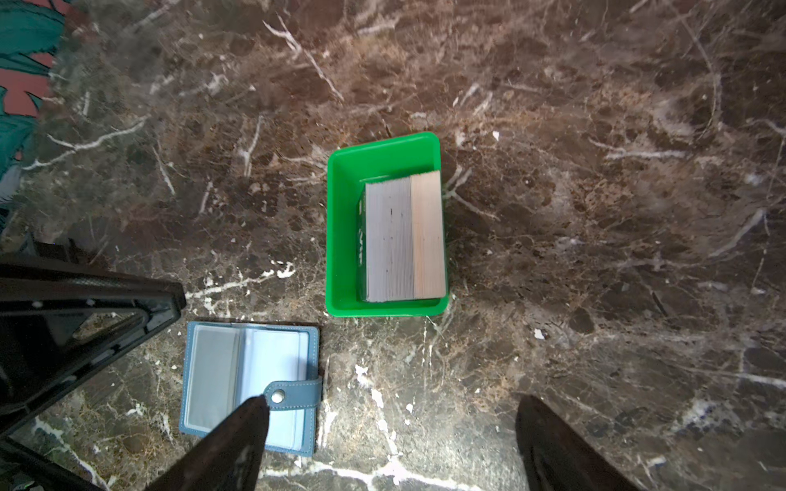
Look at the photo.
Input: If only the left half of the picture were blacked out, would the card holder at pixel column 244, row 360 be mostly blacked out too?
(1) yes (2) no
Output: (1) yes
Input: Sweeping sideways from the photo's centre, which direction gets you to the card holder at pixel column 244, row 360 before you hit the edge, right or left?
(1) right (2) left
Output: (2) left
